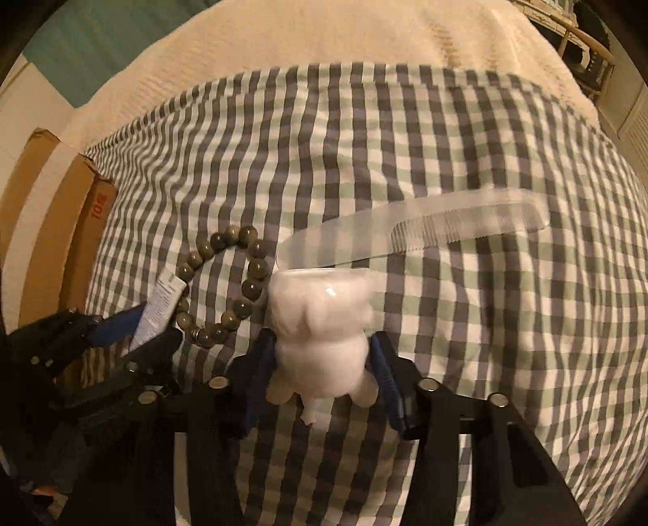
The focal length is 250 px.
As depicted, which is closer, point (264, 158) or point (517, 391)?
point (517, 391)

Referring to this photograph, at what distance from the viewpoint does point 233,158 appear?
0.518 ft

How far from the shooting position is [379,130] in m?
0.142

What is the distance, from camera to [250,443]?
0.125 metres

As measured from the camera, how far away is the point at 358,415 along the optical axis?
0.395 ft

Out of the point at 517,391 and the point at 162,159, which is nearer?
the point at 517,391

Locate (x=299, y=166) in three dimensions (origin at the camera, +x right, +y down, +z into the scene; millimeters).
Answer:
(-18, -69, 147)

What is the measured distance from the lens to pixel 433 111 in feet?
0.455

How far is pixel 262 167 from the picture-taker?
15.2 centimetres

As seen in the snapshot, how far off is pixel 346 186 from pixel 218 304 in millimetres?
106

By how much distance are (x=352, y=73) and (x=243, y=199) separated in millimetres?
137

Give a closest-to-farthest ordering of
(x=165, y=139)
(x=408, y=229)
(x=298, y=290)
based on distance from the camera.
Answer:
1. (x=298, y=290)
2. (x=408, y=229)
3. (x=165, y=139)

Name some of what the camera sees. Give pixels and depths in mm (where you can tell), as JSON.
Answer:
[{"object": "small white bear-shaped figurine", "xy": [320, 324]}, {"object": "translucent white comb", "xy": [446, 227], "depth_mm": 126}]

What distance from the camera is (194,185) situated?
0.161 meters

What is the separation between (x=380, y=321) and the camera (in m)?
0.125

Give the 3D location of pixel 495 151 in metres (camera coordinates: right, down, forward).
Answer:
(0.111, -0.081, 0.121)

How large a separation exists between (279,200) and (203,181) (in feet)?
0.227

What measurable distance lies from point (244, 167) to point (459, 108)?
167 mm
